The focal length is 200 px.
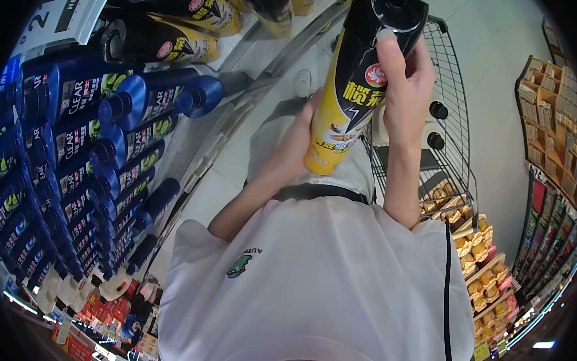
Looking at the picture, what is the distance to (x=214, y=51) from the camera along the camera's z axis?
32.6 cm

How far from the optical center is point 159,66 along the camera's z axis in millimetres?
246

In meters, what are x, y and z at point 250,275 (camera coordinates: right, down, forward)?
(-0.043, 0.107, 0.206)

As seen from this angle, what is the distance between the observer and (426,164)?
81.7cm

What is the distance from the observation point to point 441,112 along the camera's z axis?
1.618ft

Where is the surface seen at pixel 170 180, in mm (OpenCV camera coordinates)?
(-407, -2, 608)

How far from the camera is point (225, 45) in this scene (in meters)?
0.35

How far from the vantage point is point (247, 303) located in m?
0.18

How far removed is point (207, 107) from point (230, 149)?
1112 millimetres

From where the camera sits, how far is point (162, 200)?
20.84 inches

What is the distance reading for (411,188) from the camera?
0.24m

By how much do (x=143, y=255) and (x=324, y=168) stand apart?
86.3 centimetres

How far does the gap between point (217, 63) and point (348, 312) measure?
1.632ft

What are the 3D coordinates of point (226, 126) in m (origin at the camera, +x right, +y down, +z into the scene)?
(-0.275, -0.246, 0.848)

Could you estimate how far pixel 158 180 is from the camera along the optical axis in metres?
0.53
